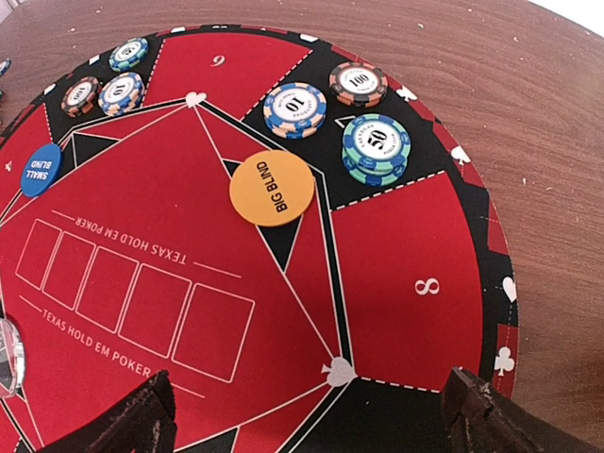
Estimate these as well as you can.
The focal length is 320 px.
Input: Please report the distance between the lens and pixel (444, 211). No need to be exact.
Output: 18 cm
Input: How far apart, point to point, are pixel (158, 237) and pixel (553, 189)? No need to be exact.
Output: 27 cm
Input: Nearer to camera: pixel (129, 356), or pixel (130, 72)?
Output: pixel (129, 356)
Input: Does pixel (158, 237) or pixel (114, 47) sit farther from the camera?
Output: pixel (114, 47)
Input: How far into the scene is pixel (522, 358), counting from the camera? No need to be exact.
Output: 15 cm
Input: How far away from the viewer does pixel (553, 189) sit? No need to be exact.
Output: 18 cm
